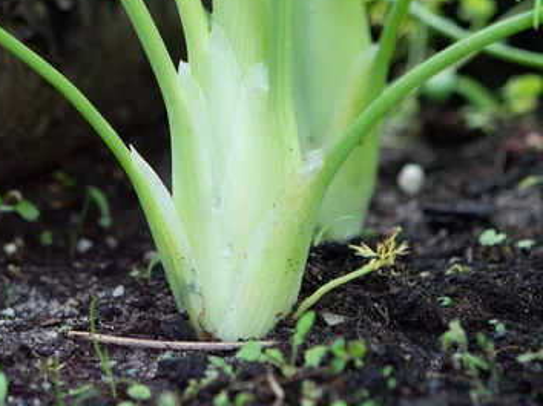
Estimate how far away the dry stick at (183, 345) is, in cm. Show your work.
Edges: (67, 336), (274, 345)
True size ≈ 7.9 cm
Size in the image = √((274 − 67)² + (345 − 336)²) = 207 px
Focal length ≈ 2280 px
Distance = focal length × true size ÷ size in the image = 2280 × 7.9 ÷ 207 = 87.0 cm
